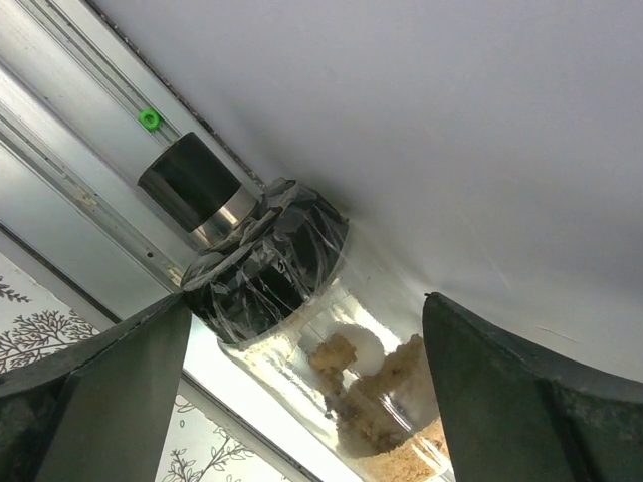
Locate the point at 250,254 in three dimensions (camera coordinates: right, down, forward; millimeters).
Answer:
(-20, 4, 120)

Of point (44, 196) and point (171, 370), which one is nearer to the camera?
point (171, 370)

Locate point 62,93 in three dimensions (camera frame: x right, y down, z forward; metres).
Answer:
(-0.096, -0.055, 0.158)

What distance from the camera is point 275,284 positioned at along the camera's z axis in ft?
0.393

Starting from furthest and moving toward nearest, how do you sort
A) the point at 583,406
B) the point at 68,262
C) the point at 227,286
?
the point at 68,262 > the point at 227,286 > the point at 583,406

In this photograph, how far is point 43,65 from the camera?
0.156 metres

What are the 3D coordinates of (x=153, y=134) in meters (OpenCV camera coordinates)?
(-0.070, -0.045, 0.179)

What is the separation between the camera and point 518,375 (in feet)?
0.264

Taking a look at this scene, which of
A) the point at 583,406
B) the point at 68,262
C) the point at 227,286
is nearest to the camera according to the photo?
the point at 583,406

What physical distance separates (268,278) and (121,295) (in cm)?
6.7

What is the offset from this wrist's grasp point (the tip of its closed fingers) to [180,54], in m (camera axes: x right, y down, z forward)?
(-0.045, -0.087, 0.006)

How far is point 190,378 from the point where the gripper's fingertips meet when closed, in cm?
5.5

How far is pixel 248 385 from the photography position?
0.173 metres

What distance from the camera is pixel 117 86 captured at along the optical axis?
6.79 inches

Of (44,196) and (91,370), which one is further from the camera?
(44,196)

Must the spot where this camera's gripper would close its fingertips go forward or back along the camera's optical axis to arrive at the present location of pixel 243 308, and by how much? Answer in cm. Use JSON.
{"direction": "back", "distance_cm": 2.9}

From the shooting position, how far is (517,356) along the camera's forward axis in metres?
0.087

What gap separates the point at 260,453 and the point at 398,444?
0.061 metres

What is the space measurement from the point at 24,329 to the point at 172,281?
0.051 m

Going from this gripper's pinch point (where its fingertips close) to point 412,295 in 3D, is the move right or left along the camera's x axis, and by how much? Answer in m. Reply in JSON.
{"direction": "right", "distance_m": 0.038}

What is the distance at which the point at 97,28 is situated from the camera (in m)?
0.170

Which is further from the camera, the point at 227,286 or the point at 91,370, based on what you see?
the point at 227,286

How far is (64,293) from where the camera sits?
5.59 inches

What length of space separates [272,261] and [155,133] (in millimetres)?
97

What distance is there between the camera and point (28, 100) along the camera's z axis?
14.5 cm
